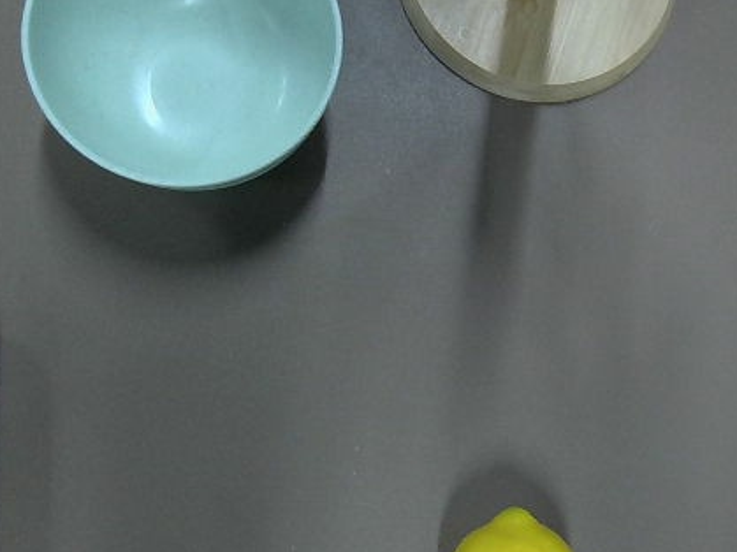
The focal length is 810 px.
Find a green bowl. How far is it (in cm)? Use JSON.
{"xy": [182, 39], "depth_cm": 39.8}
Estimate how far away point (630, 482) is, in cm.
40.3
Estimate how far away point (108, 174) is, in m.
0.39
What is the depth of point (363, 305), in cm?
39.9
